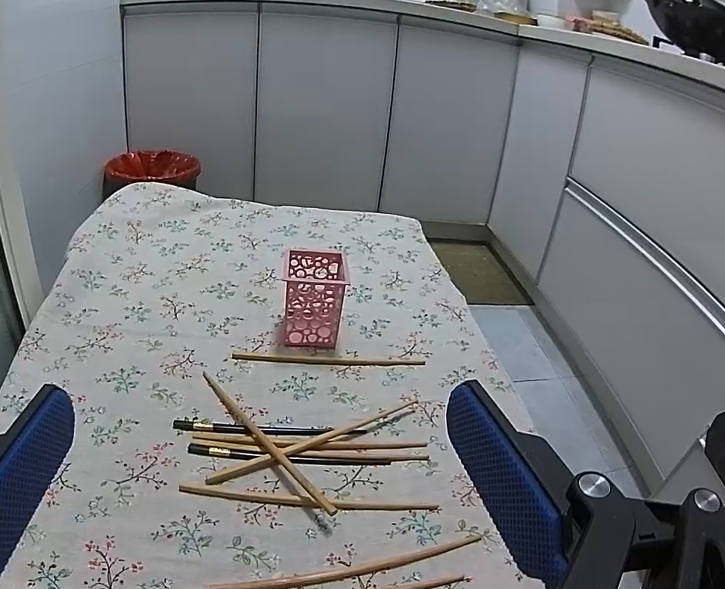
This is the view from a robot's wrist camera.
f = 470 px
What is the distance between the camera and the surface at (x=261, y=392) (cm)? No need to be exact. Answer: 50 cm
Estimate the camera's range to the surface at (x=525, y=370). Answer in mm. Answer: 1088 mm
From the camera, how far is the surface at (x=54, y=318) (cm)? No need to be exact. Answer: 51 cm
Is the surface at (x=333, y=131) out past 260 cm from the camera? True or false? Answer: false
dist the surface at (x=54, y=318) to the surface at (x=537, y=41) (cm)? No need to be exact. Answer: 136 cm
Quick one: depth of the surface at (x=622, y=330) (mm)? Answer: 903 mm
